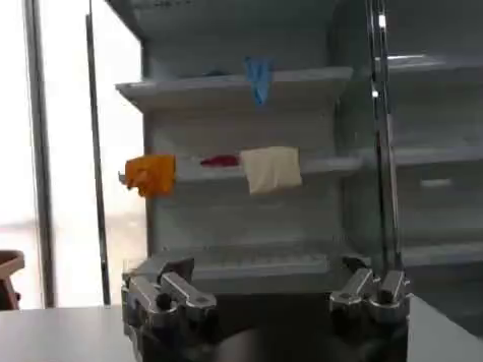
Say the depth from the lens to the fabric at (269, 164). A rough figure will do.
4 feet
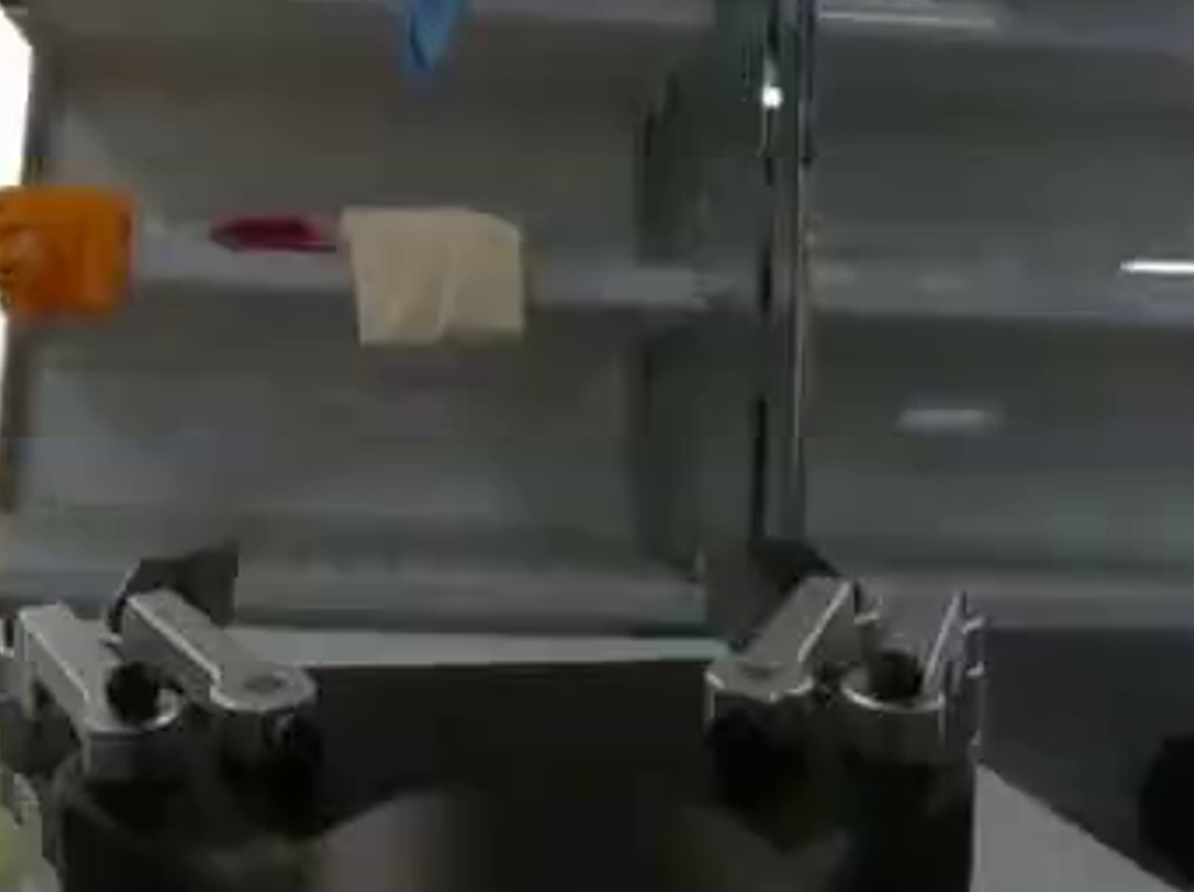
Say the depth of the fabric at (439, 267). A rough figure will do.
4 feet
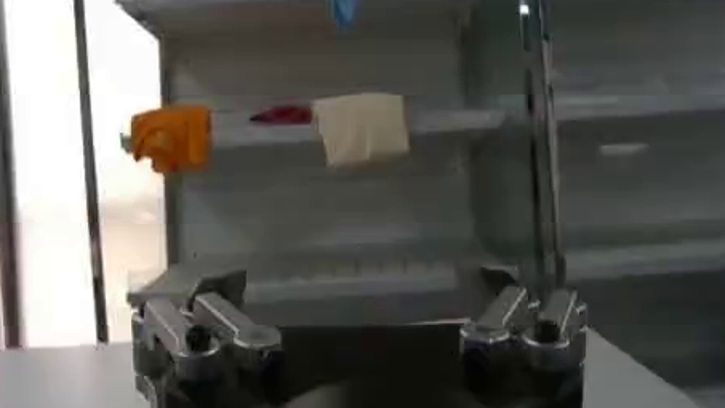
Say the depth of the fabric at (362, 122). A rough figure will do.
4 feet
